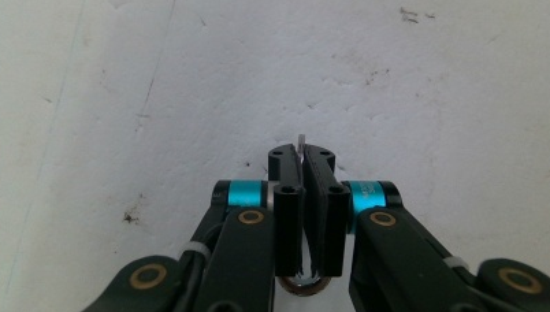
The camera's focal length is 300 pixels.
the point at column 345, row 121 distance to camera: 127 millimeters.
distance from the point at column 467, row 58 to the point at column 450, row 37: 12 millimeters.
the point at column 92, row 167 camera range: 120 millimeters.
the point at column 450, row 37 camera distance: 132 millimeters.
measured depth of the point at column 88, row 267: 118 millimeters.
